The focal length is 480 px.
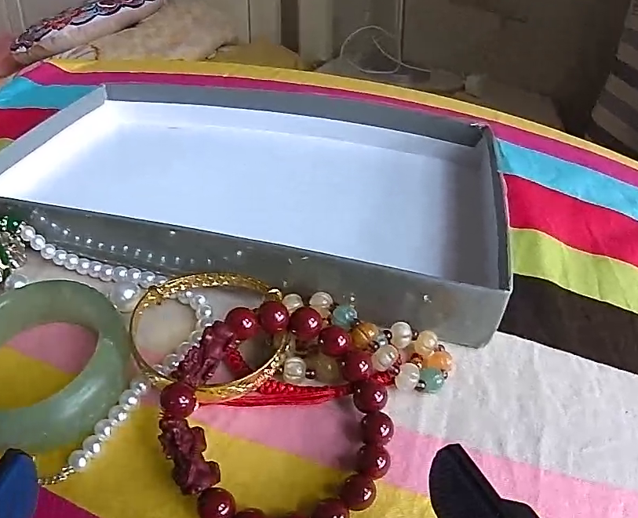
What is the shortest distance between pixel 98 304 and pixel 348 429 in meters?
0.106

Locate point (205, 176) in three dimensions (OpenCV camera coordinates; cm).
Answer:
(-6.6, -5.0, 28.2)

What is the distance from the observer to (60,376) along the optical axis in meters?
0.165

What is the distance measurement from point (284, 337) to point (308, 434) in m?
0.035

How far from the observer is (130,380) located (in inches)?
6.37

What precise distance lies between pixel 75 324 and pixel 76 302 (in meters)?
0.015

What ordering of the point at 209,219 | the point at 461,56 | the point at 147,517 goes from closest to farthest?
the point at 147,517 → the point at 209,219 → the point at 461,56

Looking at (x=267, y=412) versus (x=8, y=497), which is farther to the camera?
(x=267, y=412)

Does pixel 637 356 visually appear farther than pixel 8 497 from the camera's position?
Yes

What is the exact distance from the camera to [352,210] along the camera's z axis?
26.0 centimetres

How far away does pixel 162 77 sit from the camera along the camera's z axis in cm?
45.2

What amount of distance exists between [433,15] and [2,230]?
3.353 feet

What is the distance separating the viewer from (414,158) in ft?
1.031

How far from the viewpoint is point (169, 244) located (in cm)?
19.7

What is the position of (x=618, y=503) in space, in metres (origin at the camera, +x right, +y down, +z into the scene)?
(0.116, 0.083, 0.138)

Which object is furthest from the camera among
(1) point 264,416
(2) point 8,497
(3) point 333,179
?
(3) point 333,179

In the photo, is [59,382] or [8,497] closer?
[8,497]

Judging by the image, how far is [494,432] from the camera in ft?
0.528

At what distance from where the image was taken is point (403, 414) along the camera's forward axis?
16.5 cm

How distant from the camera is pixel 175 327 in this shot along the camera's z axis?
0.623 ft

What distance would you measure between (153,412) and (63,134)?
245mm

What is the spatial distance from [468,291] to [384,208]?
0.328 feet

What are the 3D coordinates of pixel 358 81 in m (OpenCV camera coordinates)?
(0.042, -0.171, 0.447)
